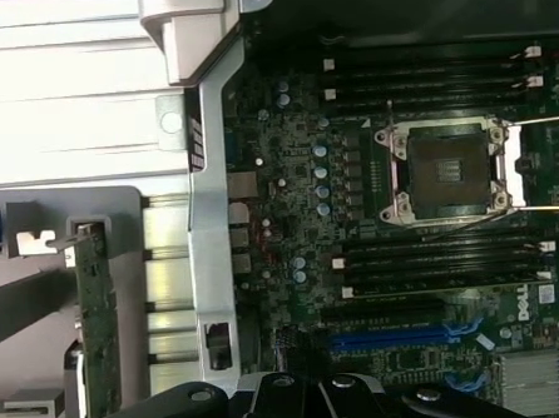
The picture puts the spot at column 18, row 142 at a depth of 14.3 inches.
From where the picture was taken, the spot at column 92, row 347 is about 11.7 inches away.
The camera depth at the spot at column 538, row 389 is 14.1 inches.
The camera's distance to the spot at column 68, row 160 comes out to 14.4 inches.
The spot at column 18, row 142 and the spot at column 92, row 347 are 6.7 inches apart.
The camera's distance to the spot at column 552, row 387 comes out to 14.1 inches.
